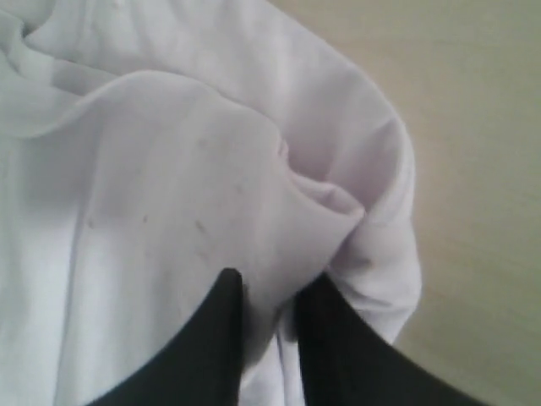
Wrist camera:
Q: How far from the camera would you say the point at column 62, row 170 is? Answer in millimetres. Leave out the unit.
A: 157
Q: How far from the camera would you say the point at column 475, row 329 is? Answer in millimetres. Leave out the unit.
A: 115
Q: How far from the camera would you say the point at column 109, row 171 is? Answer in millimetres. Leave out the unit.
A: 152
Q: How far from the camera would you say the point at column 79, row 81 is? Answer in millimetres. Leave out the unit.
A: 147
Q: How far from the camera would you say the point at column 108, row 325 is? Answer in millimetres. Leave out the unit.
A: 162
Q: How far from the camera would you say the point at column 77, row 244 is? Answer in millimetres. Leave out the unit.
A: 162
